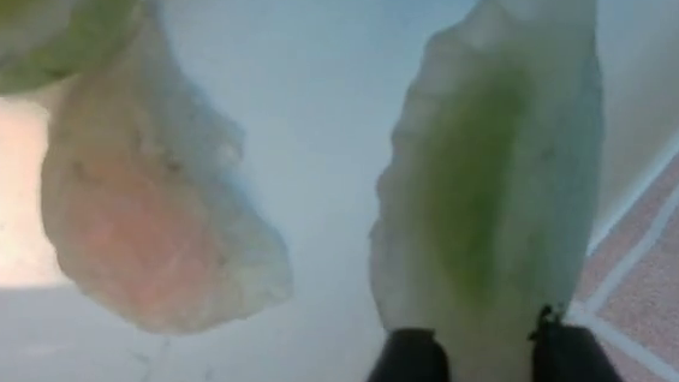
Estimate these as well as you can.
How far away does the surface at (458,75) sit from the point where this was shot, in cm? 13.2 centimetres
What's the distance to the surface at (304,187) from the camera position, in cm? 17.8 centimetres
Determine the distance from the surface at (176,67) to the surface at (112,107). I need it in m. 0.013 metres
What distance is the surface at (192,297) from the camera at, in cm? 16.1 centimetres
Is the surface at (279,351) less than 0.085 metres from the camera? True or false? false
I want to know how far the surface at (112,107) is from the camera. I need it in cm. 15.7 centimetres
